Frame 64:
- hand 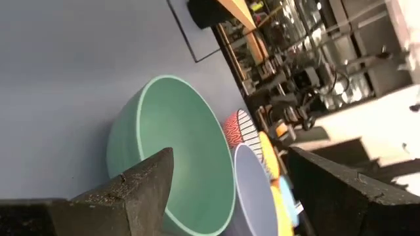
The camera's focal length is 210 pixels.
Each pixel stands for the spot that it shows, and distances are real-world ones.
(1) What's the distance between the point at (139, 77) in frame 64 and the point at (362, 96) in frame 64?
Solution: ~287.1 cm.
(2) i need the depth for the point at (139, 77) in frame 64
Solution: ~28.1 cm.
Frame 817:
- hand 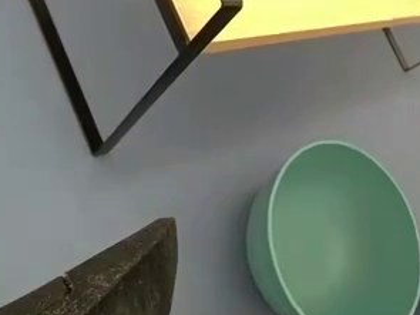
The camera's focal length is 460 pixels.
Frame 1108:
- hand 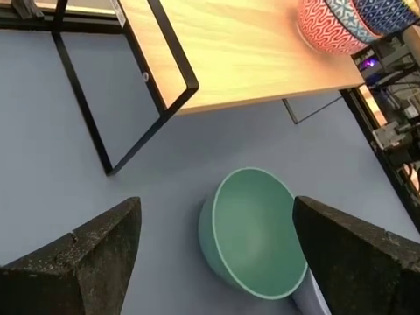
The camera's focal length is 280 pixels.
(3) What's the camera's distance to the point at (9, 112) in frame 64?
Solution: ~14.2 cm.
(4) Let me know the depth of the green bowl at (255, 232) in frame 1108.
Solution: ~39.8 cm.
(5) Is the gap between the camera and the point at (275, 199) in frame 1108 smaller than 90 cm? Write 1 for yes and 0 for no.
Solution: 1
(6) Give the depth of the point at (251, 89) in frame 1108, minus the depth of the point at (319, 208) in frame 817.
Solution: -10.9 cm.
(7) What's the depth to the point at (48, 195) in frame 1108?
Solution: ~27.4 cm.
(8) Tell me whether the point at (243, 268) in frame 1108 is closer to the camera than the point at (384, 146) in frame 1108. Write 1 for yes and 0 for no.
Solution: 1
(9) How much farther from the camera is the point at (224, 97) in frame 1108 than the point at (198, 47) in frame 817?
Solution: 4.0 cm.
